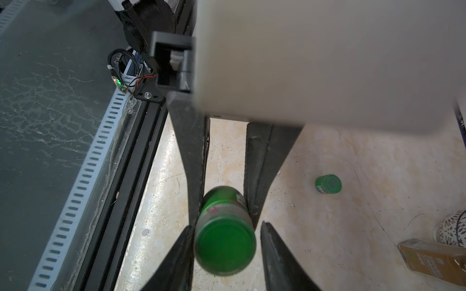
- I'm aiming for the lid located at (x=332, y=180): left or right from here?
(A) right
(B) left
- (A)
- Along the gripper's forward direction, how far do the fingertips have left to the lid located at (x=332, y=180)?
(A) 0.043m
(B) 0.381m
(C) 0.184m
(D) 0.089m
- (C)
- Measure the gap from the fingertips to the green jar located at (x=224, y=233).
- 0.014m.
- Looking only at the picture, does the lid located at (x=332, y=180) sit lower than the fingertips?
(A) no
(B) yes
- (A)
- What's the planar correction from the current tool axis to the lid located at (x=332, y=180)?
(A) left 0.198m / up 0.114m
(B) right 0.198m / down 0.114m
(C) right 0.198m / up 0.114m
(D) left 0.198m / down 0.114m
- (B)
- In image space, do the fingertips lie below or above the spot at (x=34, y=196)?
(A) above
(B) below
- (B)
